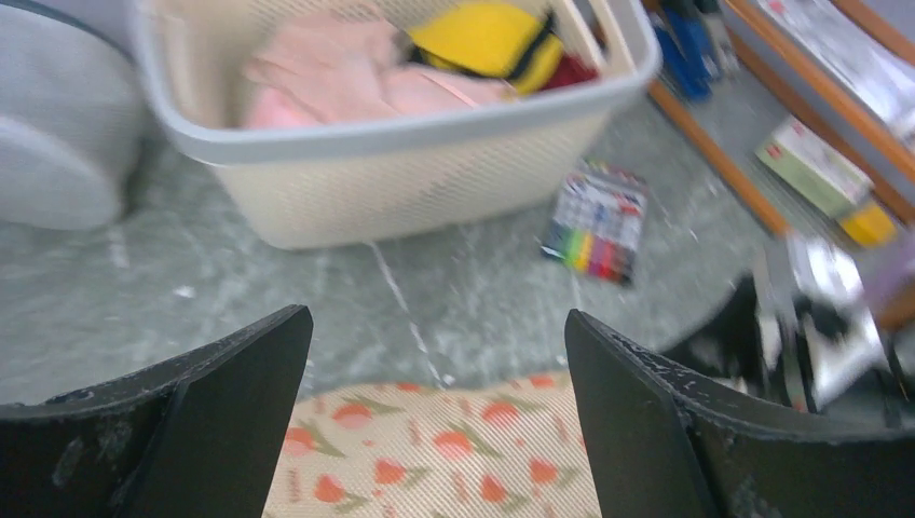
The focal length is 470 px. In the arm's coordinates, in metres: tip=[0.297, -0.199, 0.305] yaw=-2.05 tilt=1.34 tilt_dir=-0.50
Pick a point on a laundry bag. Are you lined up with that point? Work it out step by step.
Laundry bag: at (74, 113)
Going straight down, the gripper lands at: (411, 419)
Offset right in the picture ≈ -0.278 m
Offset up in the picture ≈ 0.209 m
Picture right, in the arm's axes = (cos(yaw), sin(yaw)) = (cos(-2.05), sin(-2.05)) = (-0.461, -0.887)
Picture up, in the arm's axes = (-sin(yaw), cos(yaw)) = (0.887, -0.461)
Move = offset right · picture right + offset up · picture up = -0.278 · (-0.461, -0.887) + 0.209 · (0.887, -0.461) = (0.314, 0.150) m
New position = tip + move = (0.297, -0.199) + (0.314, 0.150) = (0.611, -0.049) m
Distance to move = √(0.314² + 0.150²) = 0.348 m
Lined up (within 0.02 m)? 0.348 ≥ 0.02, so no
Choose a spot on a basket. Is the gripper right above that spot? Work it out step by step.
Basket: at (357, 182)
Going straight down, the gripper lands at: (411, 419)
Offset right in the picture ≈ -0.053 m
Offset up in the picture ≈ 0.161 m
Picture right, in the arm's axes = (cos(yaw), sin(yaw)) = (cos(-2.05), sin(-2.05)) = (-0.461, -0.887)
Picture up, in the arm's axes = (-sin(yaw), cos(yaw)) = (0.887, -0.461)
Move = offset right · picture right + offset up · picture up = -0.053 · (-0.461, -0.887) + 0.161 · (0.887, -0.461) = (0.167, -0.027) m
New position = tip + move = (0.297, -0.199) + (0.167, -0.027) = (0.464, -0.226) m
Distance to move = √(0.167² + (-0.027)²) = 0.169 m
Lined up (within 0.02 m)? 0.169 ≥ 0.02, so no
